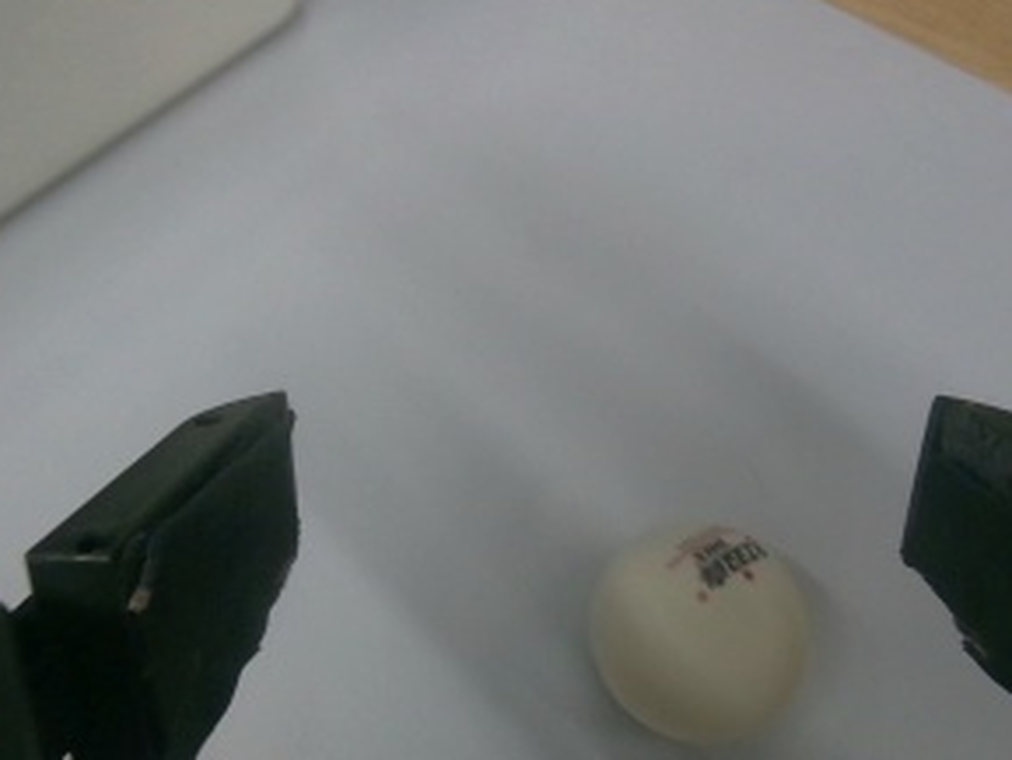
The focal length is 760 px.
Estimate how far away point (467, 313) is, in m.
0.201
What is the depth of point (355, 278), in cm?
20.8
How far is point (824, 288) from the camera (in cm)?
19.7
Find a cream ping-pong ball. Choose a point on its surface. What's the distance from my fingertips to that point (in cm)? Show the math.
Where the fingertips would meet: pixel (584, 438), depth ≈ 11.2 cm
Cream ping-pong ball: pixel (698, 600), depth ≈ 12.8 cm
Ahead = object depth - fingertip depth = 12.8 - 11.2 = 1.6 cm
Right of the fingertips ≈ 2.1 cm
Down from the fingertips ≈ 2.8 cm
Straight-line distance = √(ahead² + right² + down²) = √(1.6² + 2.1² + 2.8²) = 3.8 cm
